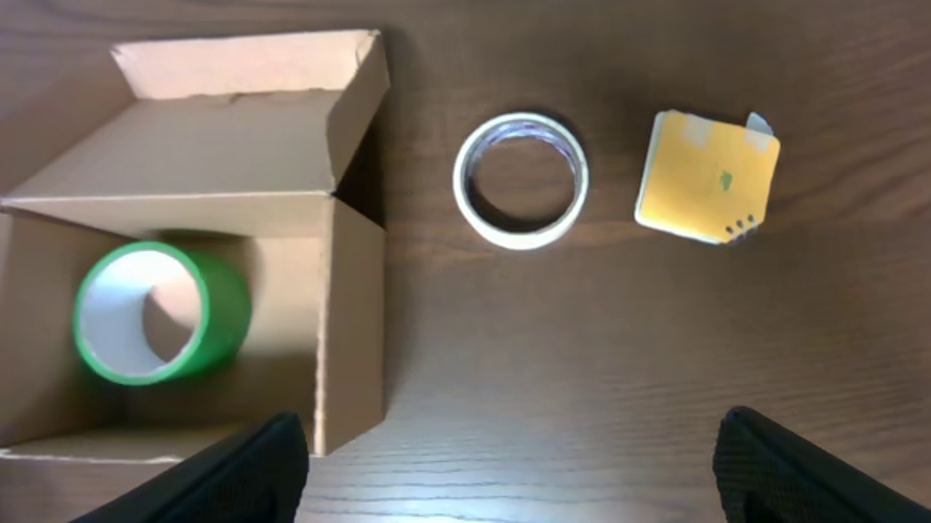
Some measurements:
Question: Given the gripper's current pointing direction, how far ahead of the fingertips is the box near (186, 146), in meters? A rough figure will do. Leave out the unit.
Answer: 0.25

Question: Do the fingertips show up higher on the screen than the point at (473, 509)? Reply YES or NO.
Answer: YES

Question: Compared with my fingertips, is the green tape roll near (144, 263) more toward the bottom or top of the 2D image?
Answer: top

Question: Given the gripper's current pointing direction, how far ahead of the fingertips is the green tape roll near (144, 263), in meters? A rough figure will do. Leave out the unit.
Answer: 0.23

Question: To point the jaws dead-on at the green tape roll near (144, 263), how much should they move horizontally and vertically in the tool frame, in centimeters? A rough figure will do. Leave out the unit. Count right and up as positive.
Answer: [-24, -7]

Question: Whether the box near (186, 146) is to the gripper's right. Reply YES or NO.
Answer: NO

